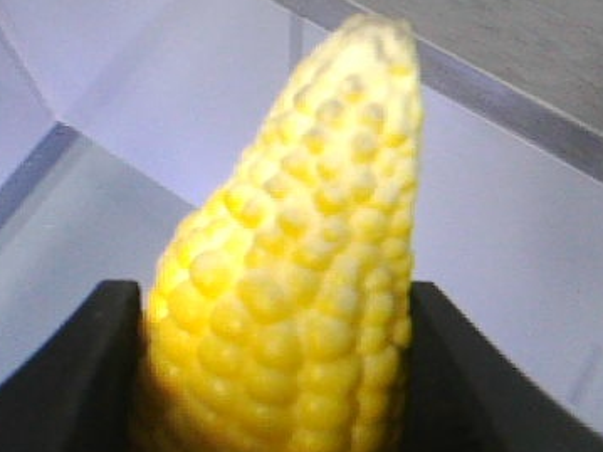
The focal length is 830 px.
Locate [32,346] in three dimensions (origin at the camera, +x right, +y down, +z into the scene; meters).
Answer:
(-0.403, 0.181, 1.268)

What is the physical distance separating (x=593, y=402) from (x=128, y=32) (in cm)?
56.2

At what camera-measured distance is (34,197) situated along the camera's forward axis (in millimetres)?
1280

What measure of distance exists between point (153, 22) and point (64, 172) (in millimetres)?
652

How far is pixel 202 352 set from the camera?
0.101 meters

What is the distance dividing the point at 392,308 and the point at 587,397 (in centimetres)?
78.1

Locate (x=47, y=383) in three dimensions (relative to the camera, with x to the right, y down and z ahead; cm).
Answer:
(-2.6, 1.6, 8.8)

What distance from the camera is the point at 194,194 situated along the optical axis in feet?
4.098

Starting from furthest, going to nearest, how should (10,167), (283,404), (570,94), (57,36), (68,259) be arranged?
(68,259) > (10,167) > (57,36) > (570,94) > (283,404)

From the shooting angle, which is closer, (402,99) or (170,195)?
(402,99)

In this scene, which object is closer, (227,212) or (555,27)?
(227,212)

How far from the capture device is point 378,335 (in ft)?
0.341

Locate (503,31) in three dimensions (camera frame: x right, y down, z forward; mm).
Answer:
(111, -107, 454)

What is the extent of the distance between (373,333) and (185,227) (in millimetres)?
28

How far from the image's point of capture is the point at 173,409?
10.3cm

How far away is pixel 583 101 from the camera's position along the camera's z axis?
17.28 inches

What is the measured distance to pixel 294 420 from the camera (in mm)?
100

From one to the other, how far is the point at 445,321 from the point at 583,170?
16.77 inches

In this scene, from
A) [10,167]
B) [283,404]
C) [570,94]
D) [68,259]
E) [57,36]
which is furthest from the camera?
[68,259]

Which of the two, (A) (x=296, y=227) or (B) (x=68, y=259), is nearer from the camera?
(A) (x=296, y=227)

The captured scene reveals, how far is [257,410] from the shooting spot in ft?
0.325

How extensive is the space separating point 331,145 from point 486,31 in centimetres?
37.9

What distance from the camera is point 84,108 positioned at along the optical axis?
1.175 metres
